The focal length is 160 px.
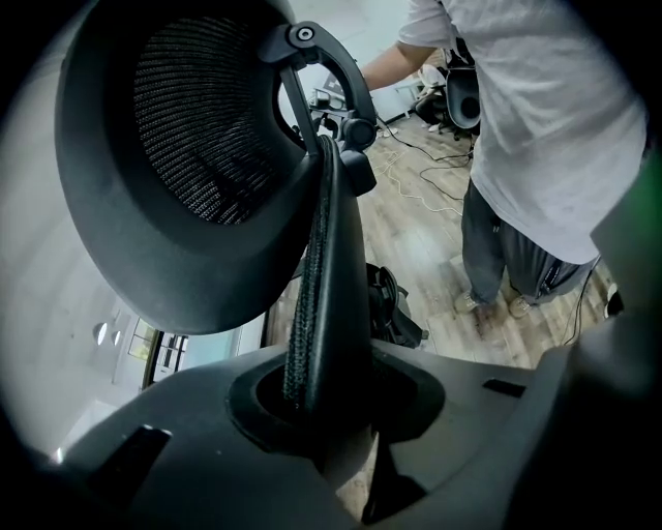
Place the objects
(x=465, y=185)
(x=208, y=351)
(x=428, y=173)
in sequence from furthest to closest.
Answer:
(x=428, y=173) > (x=465, y=185) > (x=208, y=351)

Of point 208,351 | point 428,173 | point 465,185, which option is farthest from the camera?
point 428,173

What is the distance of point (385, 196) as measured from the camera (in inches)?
70.47

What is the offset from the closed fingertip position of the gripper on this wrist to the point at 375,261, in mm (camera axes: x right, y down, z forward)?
(395, -74, 1283)

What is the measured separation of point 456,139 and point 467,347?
2.711 meters

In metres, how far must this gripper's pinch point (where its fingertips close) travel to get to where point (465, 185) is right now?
1.940

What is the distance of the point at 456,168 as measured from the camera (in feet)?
4.481

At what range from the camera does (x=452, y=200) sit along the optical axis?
1229 millimetres

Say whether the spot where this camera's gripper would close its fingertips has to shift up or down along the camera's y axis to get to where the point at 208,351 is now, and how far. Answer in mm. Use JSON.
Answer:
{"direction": "down", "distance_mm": 356}

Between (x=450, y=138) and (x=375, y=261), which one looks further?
(x=450, y=138)

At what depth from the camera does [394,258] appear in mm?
1302

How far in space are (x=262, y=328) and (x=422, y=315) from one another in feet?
5.617

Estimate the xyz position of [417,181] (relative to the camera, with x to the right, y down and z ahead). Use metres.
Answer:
(1.023, -0.982, 1.609)

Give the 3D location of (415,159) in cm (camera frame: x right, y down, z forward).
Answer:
(119.6, -148.8, 184.3)

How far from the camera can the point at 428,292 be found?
1.001 metres

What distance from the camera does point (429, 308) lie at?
94.3 centimetres

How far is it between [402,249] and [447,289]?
501 mm

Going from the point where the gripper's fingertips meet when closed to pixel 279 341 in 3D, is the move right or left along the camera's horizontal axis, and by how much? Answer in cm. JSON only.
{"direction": "left", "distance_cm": 56.4}

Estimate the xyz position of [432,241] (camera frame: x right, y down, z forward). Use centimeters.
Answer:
(84.4, -18.4, 116.7)

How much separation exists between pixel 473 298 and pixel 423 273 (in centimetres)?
40.4

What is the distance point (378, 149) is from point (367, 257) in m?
2.576

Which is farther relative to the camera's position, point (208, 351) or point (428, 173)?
point (428, 173)

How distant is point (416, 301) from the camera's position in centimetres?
102.3

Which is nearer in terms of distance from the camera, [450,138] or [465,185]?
[465,185]

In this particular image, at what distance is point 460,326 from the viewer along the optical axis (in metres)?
0.775

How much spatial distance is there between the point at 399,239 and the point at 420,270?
379mm

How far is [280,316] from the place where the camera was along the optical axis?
5.671 feet
